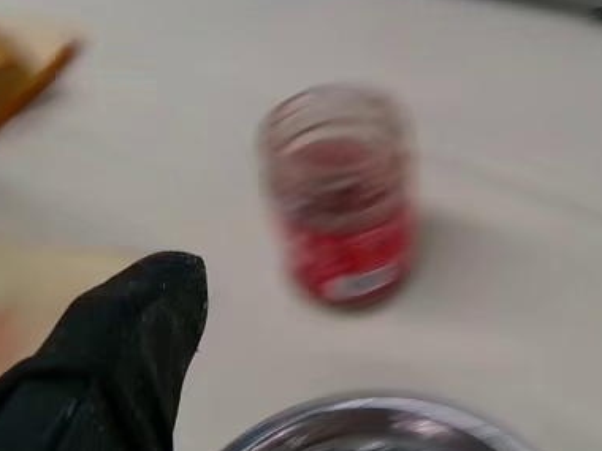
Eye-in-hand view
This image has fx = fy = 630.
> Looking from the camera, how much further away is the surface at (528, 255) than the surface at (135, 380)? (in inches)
7.6 inches.
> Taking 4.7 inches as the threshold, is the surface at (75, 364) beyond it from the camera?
No.
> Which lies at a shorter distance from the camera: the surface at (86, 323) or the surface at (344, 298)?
The surface at (86, 323).
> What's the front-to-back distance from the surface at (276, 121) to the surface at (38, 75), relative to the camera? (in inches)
6.4 inches.
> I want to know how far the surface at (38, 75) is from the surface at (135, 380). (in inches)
14.4 inches.
